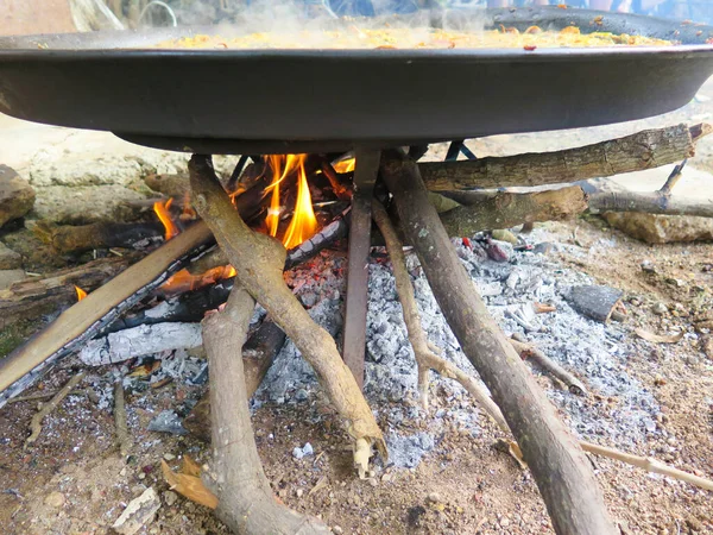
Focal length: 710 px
Of the forked stick @ 282,302 and the food in pan @ 411,41, which sits deeper in the scene?
(a) the food in pan (b) the forked stick
=> a
